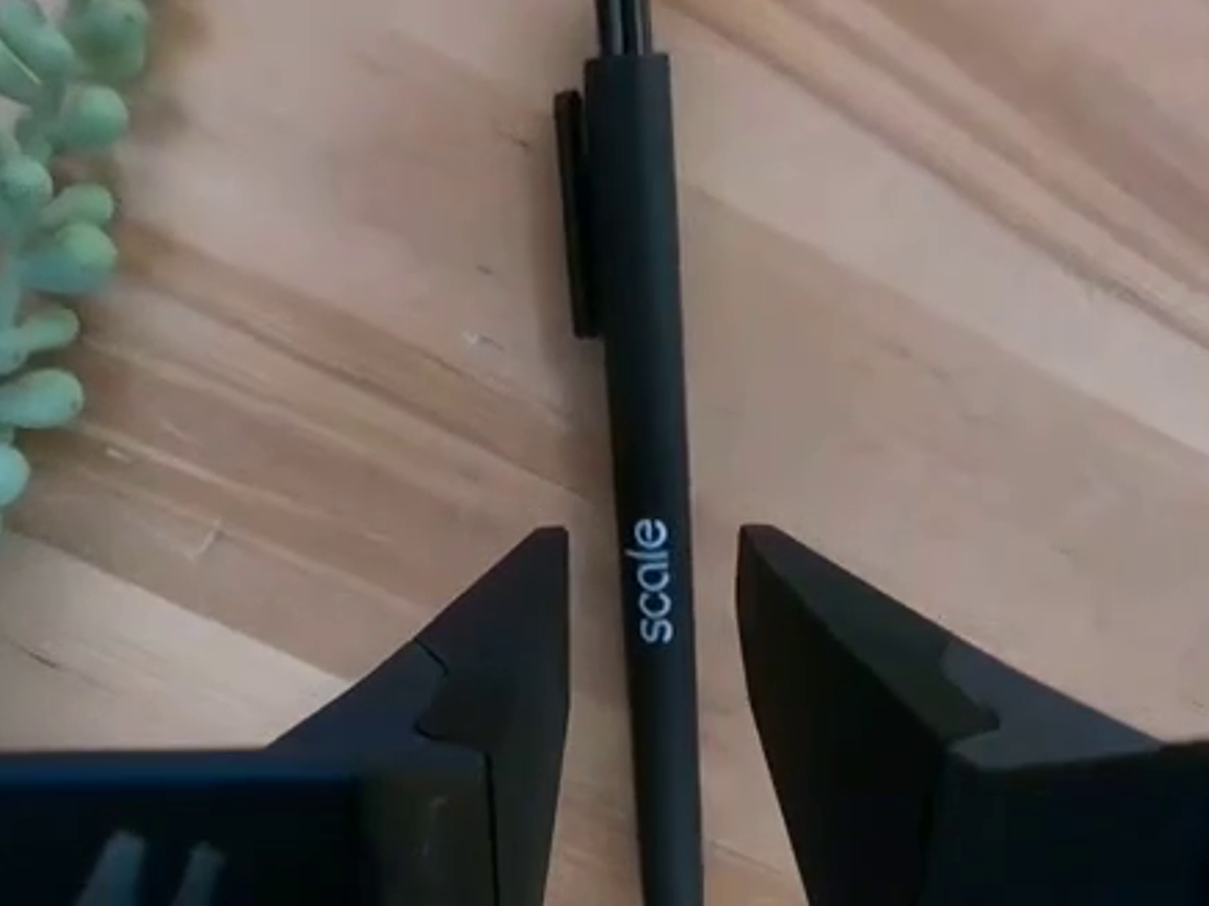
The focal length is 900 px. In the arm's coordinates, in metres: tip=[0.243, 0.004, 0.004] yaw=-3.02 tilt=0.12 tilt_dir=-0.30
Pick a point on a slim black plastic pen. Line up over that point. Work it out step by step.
Slim black plastic pen: pixel (639, 382)
Spot straight below the gripper: (668, 536)
Error right in the image ≈ -0.005 m
Error up in the image ≈ 0.021 m
Image right, in the arm's axes = (cos(yaw), sin(yaw)) = (cos(-3.02), sin(-3.02)) = (-0.993, -0.121)
Image up, in the arm's axes = (-sin(yaw), cos(yaw)) = (0.121, -0.993)
Move = error right × image right + error up × image up = -0.005 × (-0.993, -0.121) + 0.021 × (0.121, -0.993) = (0.008, -0.020) m
Target = tip + move = (0.243, 0.004) + (0.008, -0.020) = (0.251, -0.016) m
Length of the move = √(0.008² + (-0.020)²) = 0.022 m
Lined up before the move (within 0.02 m)? 0.022 ≥ 0.02, so no
